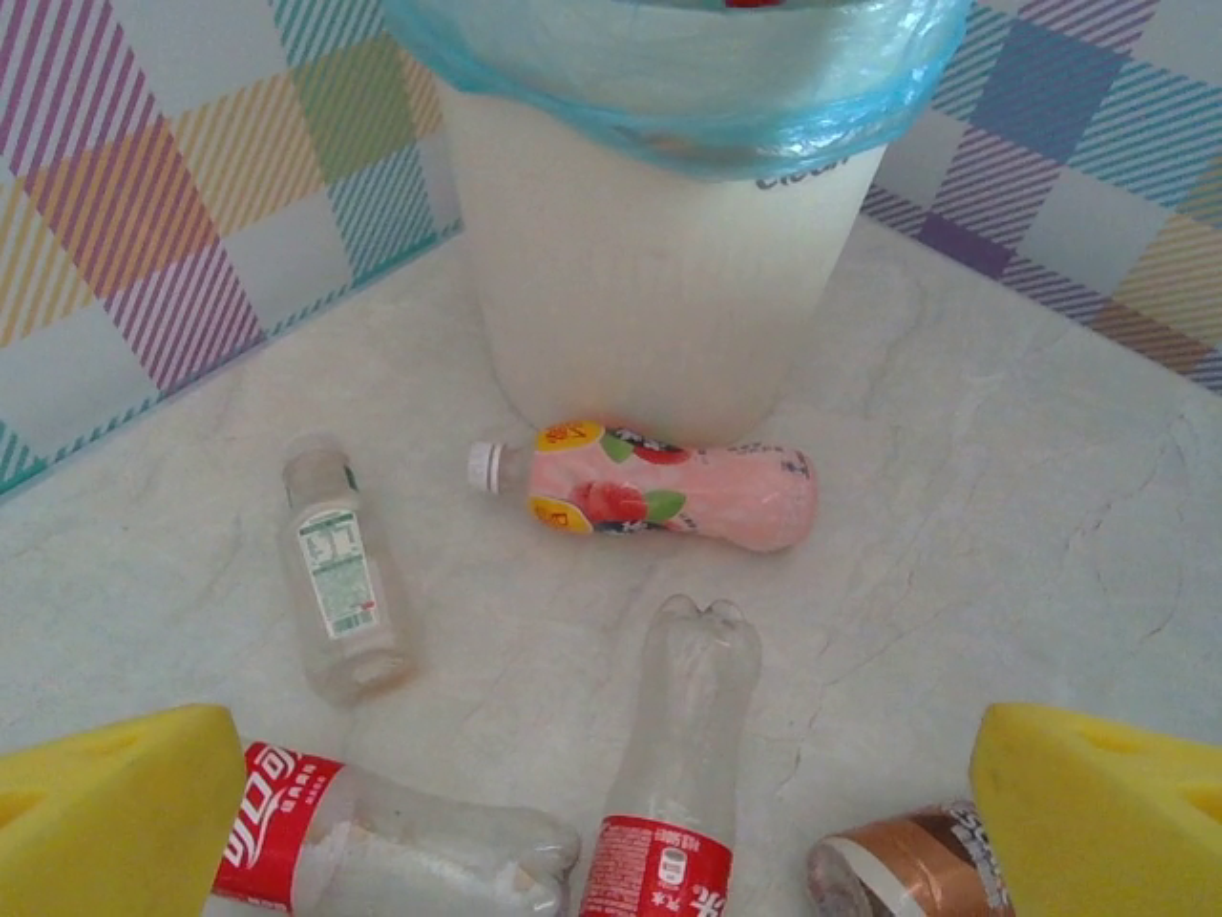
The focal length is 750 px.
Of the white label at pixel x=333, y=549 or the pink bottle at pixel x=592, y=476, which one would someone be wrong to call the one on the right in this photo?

The white label

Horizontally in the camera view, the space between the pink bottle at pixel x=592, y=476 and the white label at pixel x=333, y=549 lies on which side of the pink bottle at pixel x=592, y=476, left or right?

Left

